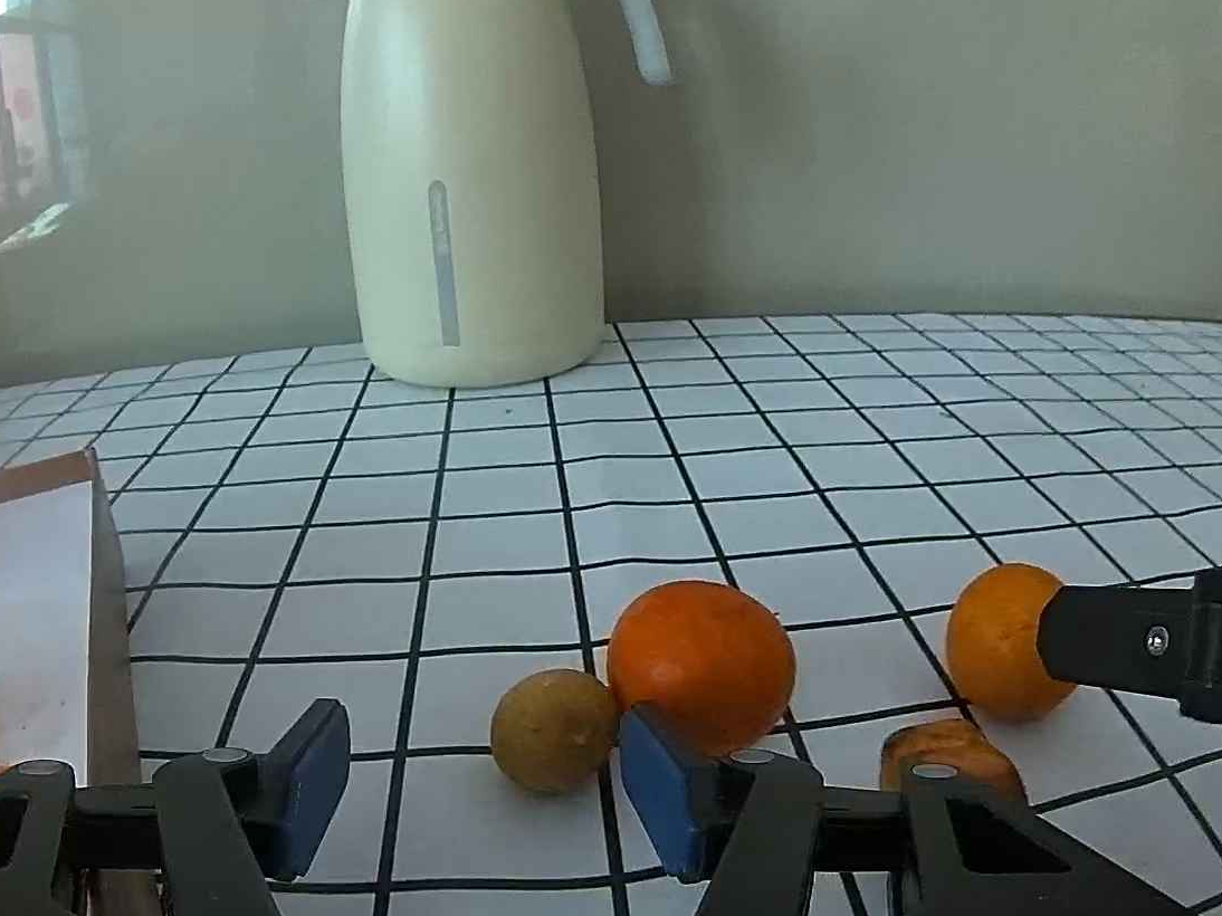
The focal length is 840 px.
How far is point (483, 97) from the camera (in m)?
0.354
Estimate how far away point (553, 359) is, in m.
0.416
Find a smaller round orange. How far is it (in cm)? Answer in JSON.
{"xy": [1005, 641], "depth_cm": 16.7}
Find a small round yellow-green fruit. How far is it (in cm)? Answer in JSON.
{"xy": [553, 731], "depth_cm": 16.9}
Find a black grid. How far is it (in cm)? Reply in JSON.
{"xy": [880, 463], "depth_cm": 30.9}
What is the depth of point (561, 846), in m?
0.165
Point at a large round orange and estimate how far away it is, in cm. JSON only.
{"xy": [704, 666], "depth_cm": 16.8}
